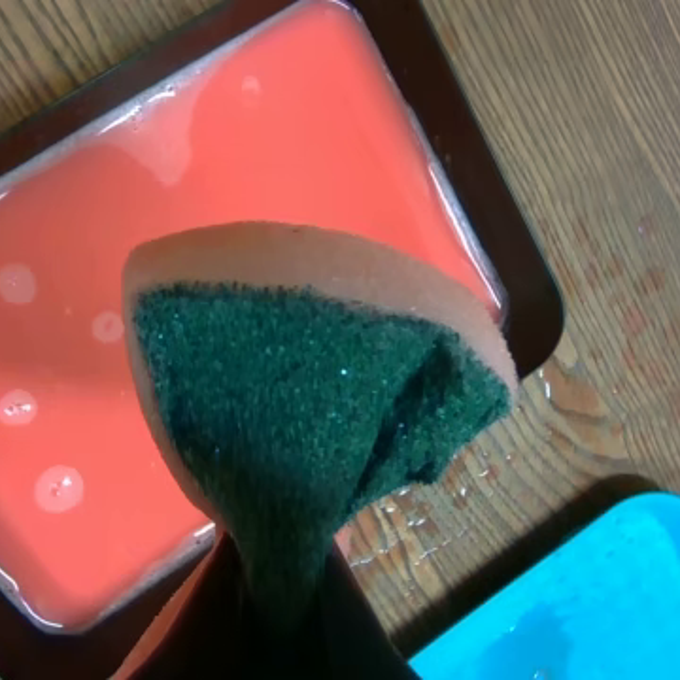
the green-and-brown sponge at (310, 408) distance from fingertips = 3.2 cm
